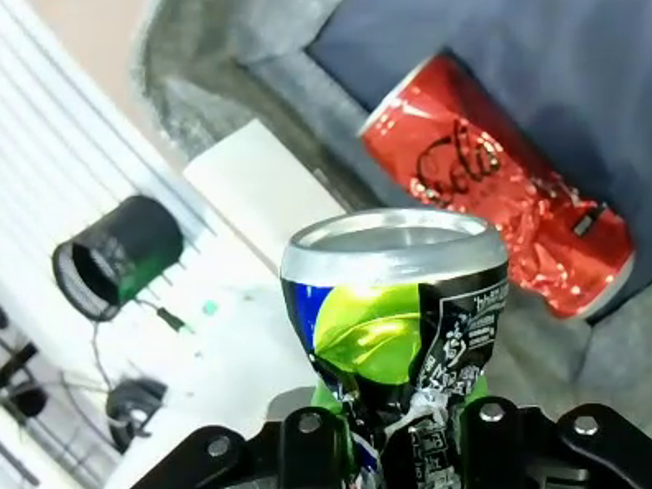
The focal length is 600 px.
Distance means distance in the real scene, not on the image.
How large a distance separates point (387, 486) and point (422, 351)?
2.6 cm

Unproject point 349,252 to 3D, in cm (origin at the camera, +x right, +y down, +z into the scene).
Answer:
(0.4, 0.2, 11.2)

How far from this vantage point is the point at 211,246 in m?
0.433

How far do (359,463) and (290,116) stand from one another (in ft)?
0.505

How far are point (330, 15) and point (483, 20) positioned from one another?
2.37 inches

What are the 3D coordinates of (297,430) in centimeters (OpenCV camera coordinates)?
(-0.5, 3.2, 10.1)

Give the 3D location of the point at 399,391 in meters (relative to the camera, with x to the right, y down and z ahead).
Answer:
(0.013, 0.027, 0.106)

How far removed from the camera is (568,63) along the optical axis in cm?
18.6

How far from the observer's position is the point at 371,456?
0.350 ft

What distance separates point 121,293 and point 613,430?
1.280 feet

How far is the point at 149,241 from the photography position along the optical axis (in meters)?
0.429

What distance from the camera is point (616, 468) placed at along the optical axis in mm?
85

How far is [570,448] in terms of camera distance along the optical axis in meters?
0.093

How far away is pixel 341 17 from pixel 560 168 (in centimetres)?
10.0

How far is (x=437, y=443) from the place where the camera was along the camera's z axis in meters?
0.105

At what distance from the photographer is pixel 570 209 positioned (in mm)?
197

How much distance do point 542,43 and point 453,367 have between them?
0.132 metres

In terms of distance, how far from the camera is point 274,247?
0.624 ft

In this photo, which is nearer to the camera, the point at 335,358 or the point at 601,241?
the point at 335,358

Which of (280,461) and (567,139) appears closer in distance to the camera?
(280,461)

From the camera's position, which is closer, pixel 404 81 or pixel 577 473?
pixel 577 473
